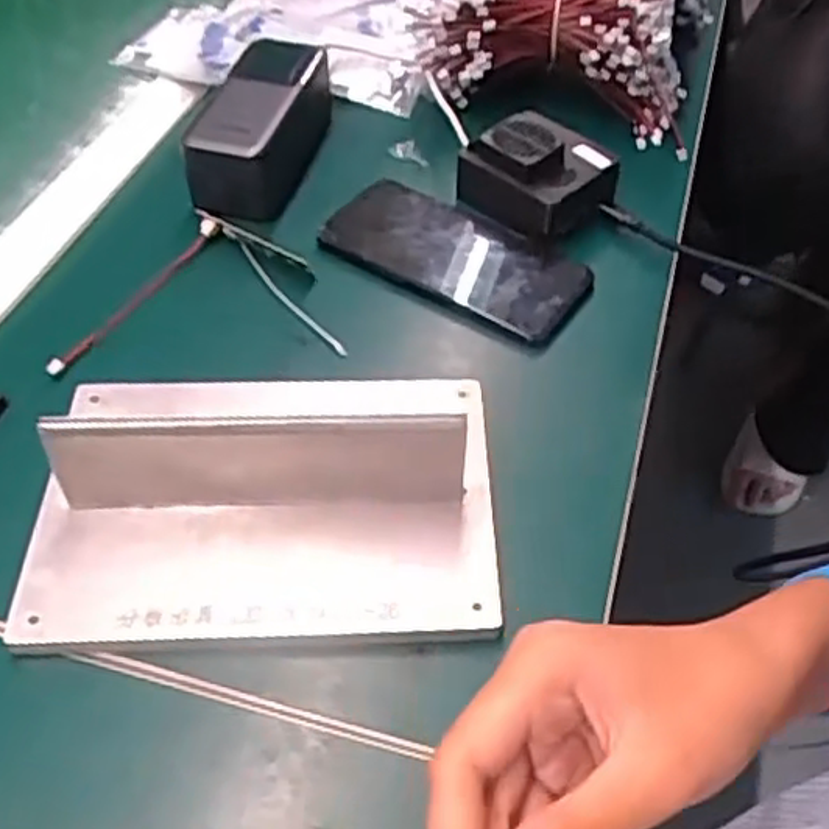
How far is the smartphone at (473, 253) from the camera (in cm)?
56.5
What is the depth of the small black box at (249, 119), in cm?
62.0
